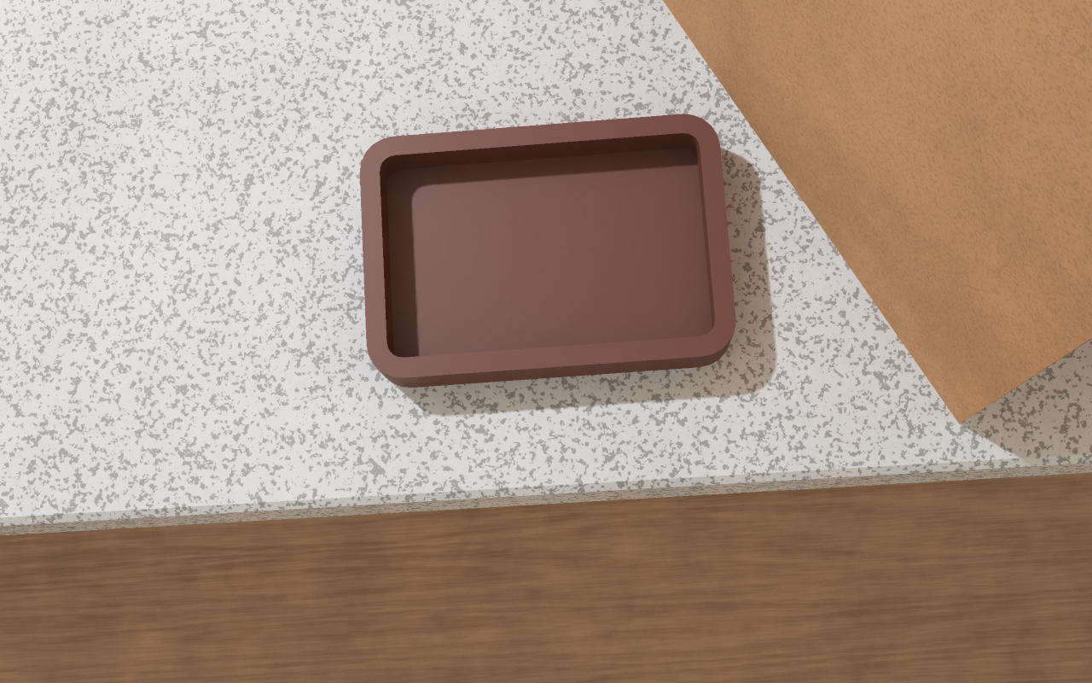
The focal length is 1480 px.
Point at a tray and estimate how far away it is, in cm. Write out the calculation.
Location: (546, 251)
Endpoints: (363, 265), (727, 237)
Apparent span = √((727 - 363)² + (265 - 237)²) = 365 px
Real span ≈ 9.3 cm
Depth = focal length · real span / apparent span = 1480 · 9.3 / 365 = 37.7 cm
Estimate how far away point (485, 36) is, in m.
0.405
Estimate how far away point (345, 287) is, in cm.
39.3
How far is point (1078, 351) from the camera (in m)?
0.379
